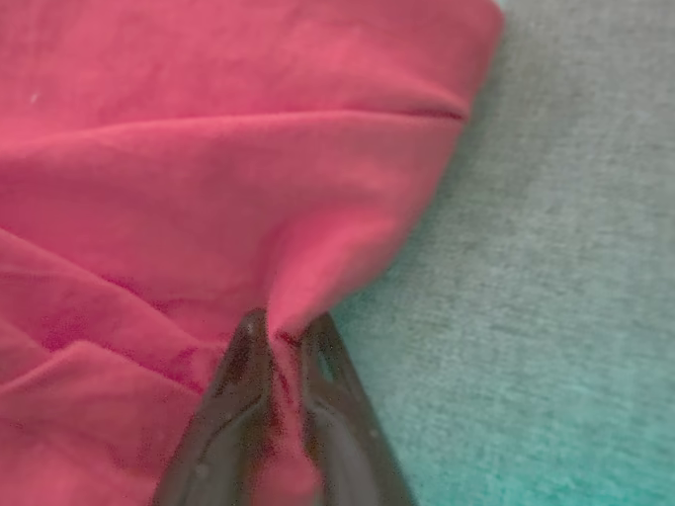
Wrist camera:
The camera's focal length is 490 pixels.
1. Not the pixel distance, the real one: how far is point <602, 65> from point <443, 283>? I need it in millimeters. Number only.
57
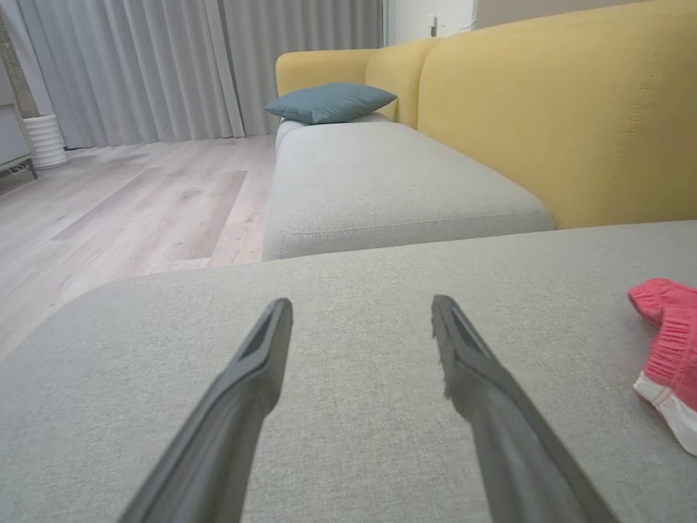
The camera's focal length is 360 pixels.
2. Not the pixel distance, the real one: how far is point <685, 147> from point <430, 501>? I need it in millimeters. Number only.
709
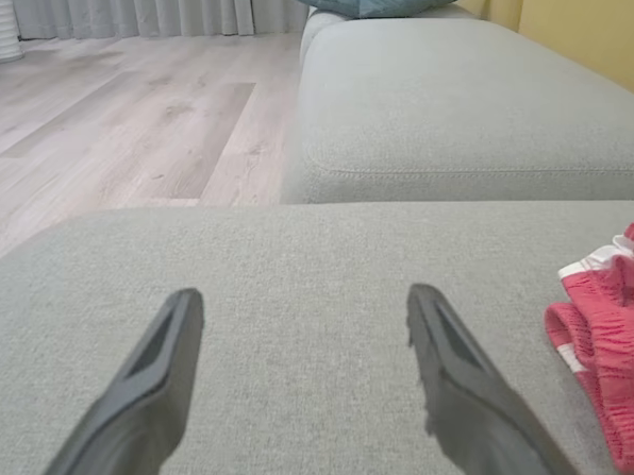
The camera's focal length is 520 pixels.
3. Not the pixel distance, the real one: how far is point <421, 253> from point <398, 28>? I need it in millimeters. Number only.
1101
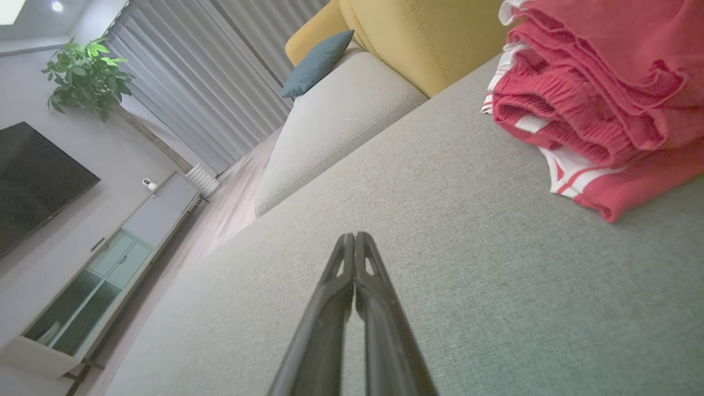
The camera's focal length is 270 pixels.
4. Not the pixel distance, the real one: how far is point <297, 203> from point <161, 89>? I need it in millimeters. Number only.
4144
